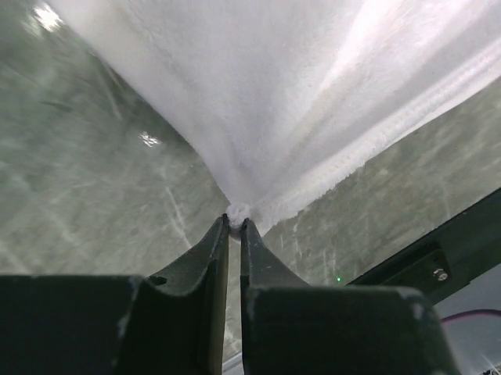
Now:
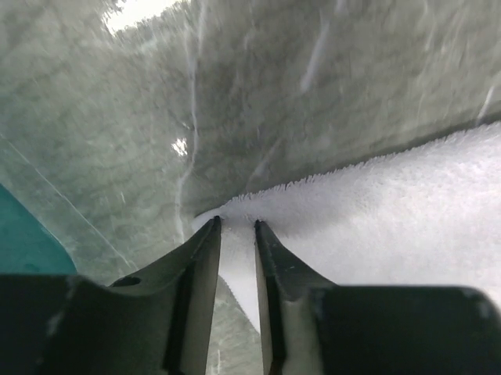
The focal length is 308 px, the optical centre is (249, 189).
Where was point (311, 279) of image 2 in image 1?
on the gripper
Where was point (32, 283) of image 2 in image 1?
on the gripper
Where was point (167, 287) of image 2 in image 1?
on the gripper
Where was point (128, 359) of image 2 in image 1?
on the gripper
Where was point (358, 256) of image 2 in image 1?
out of view
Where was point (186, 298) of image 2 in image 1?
on the gripper
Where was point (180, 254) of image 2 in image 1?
on the gripper
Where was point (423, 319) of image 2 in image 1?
on the gripper
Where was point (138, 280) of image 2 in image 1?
on the gripper
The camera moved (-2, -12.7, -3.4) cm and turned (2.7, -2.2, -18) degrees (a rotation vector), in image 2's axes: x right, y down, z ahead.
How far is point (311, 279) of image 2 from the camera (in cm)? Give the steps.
In image 1: it moves with the camera, so can't triangulate
Estimated depth ≈ 7.9 cm
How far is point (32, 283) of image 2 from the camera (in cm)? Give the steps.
In image 1: it moves with the camera, so can't triangulate
Estimated depth ≈ 3.4 cm
